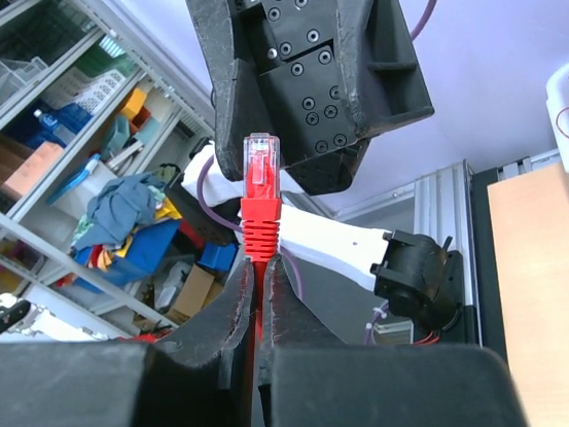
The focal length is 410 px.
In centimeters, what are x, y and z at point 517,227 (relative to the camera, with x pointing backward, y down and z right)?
(-55.5, 2.0, 31.7)

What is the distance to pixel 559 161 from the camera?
0.60m

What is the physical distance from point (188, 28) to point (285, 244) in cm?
36.5

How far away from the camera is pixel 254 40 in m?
0.20

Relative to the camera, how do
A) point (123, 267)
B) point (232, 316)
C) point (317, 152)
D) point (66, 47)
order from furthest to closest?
point (66, 47)
point (123, 267)
point (317, 152)
point (232, 316)

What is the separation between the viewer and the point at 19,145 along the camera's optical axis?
1.55 m

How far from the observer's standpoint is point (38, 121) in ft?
5.27

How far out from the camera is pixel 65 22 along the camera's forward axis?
177.7 cm

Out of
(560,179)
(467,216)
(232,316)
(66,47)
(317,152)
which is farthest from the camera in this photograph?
(66,47)

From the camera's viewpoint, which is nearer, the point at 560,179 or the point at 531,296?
the point at 531,296

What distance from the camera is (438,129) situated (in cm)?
67.5

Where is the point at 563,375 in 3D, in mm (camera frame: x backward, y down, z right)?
(-414, 165, 284)

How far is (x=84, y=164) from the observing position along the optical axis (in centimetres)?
168.8

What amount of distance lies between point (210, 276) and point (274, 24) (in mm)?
1858

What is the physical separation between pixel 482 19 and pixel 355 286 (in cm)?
43.8

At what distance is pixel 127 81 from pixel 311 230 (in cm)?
167.9

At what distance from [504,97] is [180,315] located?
5.244 feet

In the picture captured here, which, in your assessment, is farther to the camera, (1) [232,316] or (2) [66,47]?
(2) [66,47]

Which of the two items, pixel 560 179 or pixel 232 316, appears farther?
pixel 560 179

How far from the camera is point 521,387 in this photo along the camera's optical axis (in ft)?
1.42

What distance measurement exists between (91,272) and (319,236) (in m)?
1.36

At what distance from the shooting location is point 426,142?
0.70 metres

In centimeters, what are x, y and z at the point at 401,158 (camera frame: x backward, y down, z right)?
(-74.5, -9.9, 21.4)
